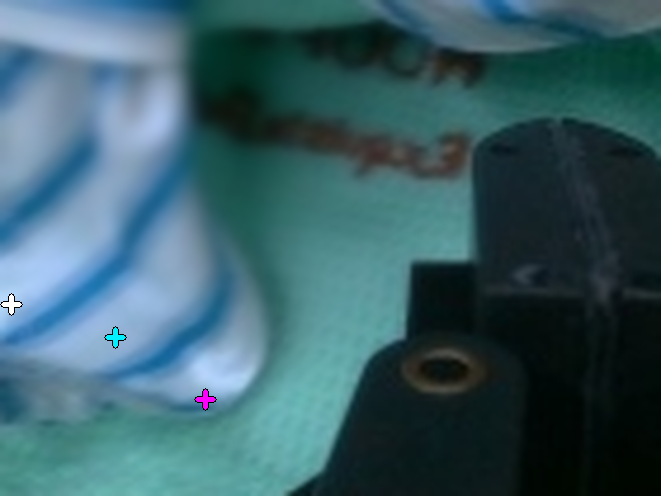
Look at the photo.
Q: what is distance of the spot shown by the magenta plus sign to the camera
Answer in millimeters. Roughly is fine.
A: Approximately 135 mm.
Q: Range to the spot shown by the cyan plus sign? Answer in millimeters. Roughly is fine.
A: Approximately 131 mm.
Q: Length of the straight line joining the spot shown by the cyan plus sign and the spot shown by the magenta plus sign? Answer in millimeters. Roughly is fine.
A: Approximately 14 mm.
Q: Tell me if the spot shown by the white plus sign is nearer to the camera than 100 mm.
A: Nope.
